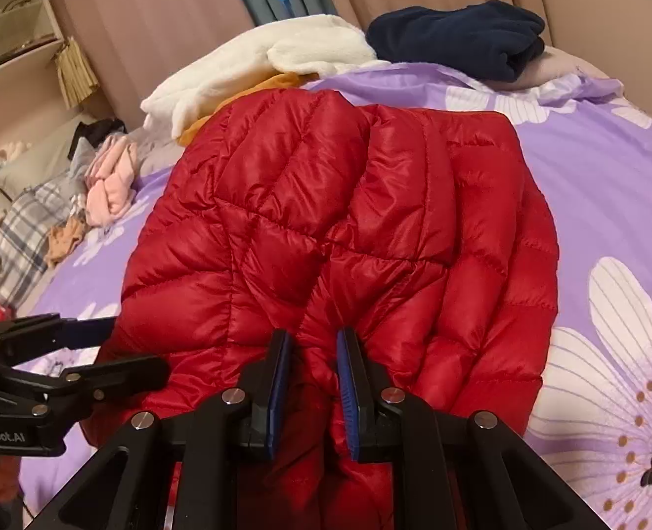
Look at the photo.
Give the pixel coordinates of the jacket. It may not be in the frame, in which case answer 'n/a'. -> <344, 229>
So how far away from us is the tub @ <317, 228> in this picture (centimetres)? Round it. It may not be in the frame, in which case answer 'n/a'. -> n/a
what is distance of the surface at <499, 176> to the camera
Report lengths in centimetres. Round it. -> 13
